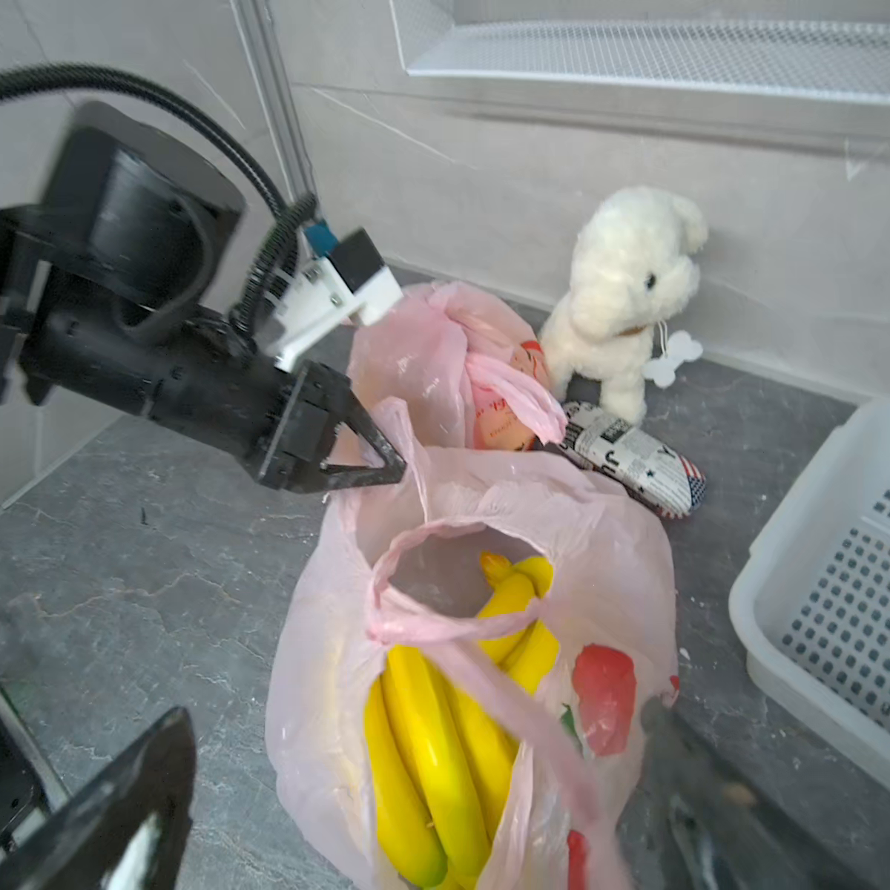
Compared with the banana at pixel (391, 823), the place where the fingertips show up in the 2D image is higher.
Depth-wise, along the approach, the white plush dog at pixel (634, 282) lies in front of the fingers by 370 millimeters.
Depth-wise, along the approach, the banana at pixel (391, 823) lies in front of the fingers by 66 millimeters.
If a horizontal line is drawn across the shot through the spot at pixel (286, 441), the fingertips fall below it.
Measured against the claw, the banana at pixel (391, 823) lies left.
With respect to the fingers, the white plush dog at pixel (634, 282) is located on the right.
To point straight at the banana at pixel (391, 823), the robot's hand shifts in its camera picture down.
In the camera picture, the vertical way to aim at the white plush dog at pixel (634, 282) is up.
